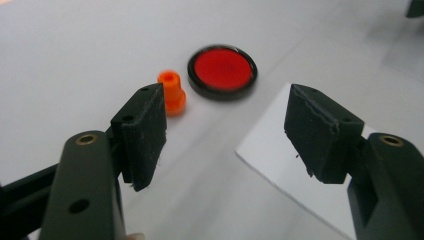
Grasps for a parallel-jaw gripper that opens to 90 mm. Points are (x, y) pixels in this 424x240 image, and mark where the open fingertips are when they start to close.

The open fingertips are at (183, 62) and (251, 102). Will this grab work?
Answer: Yes

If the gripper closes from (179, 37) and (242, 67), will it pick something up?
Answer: No

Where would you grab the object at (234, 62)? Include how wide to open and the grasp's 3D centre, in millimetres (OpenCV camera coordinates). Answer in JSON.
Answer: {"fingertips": [[177, 67], [266, 82]], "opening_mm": 90, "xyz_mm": [9, -45, 216]}

